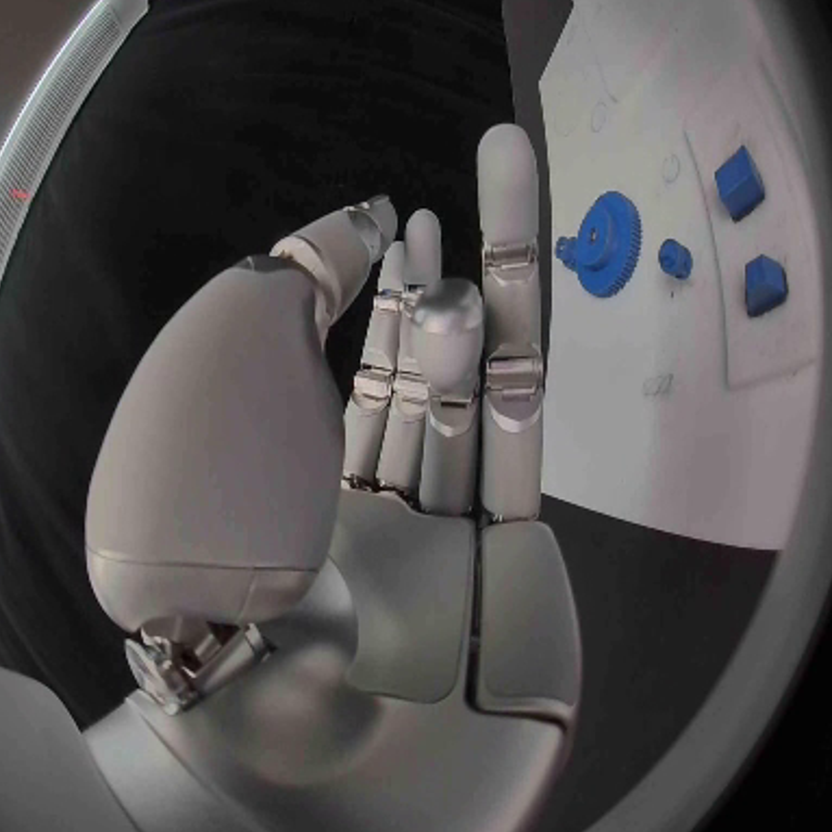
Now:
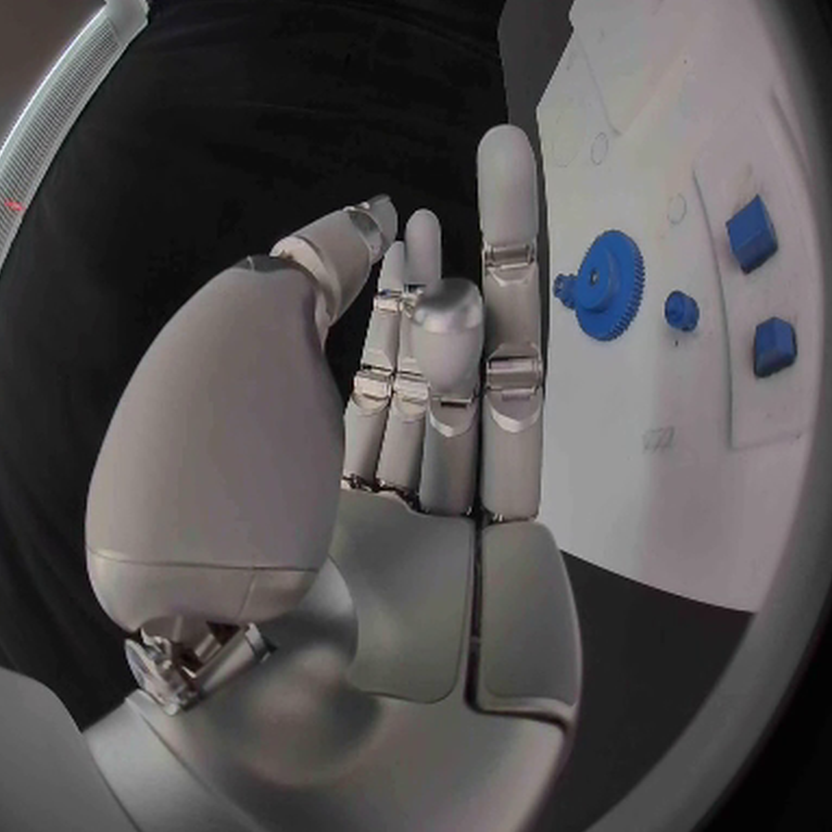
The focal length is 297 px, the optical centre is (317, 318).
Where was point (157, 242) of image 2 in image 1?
[165, 220]
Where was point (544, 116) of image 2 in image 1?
[546, 88]
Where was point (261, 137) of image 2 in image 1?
[267, 115]
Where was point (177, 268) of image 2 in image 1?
[185, 245]
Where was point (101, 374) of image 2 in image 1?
[112, 353]
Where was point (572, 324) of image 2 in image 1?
[573, 284]
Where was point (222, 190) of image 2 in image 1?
[229, 167]
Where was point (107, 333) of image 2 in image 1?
[117, 312]
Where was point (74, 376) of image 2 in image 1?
[86, 357]
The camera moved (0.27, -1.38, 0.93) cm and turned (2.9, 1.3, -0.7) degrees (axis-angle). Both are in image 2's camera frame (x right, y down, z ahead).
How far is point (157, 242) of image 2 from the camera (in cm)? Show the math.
Match in image 1: (165, 220)
Lens distortion: too large to triangulate
Estimated depth ≈ 59.9 cm
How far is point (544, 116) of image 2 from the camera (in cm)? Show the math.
Match in image 1: (546, 88)
Lens distortion: too large to triangulate
Estimated depth ≈ 27.7 cm
